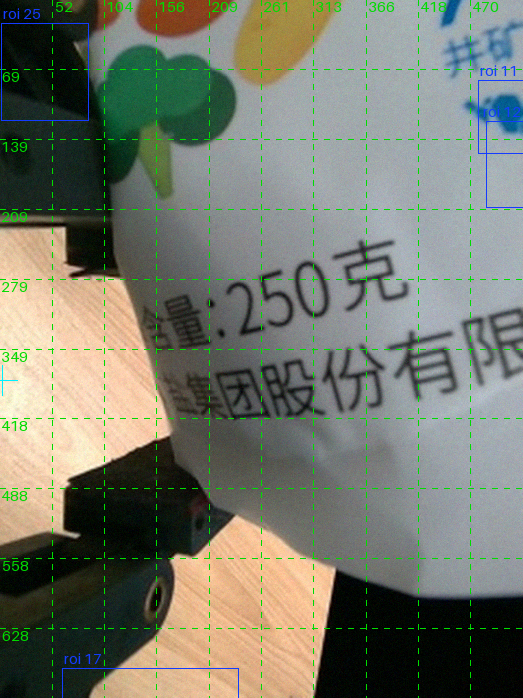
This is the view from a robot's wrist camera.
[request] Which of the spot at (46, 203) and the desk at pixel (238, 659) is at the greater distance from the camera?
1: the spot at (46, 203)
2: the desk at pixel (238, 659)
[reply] 2
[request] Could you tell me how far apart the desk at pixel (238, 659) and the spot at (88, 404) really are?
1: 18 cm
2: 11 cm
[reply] 1
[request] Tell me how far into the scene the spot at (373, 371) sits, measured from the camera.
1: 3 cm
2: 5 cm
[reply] 2
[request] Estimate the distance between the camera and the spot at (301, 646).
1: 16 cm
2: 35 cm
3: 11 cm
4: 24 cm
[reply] 2
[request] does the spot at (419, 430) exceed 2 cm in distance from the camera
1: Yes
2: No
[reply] 1
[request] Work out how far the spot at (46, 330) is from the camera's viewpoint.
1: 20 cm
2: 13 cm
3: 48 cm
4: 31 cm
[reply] 1
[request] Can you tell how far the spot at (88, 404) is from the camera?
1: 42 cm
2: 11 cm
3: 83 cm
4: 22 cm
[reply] 4
